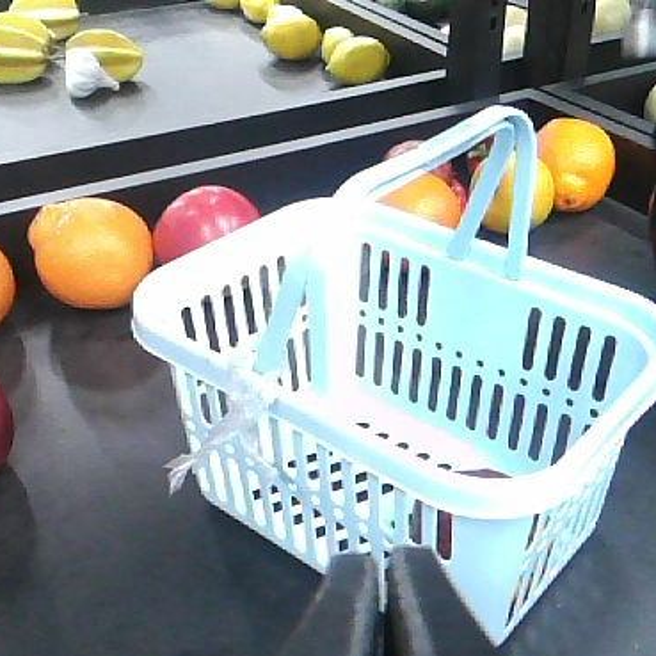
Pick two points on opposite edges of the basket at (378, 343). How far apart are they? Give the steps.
Physical span ≈ 28.8 cm
Opposite edges: (283, 209), (548, 581)
Span in the image = sqrt((548 - 283)^2 + (581 - 209)^2) = 457 px
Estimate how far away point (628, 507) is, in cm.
57.9
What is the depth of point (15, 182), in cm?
84.4
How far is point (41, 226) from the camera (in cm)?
72.1
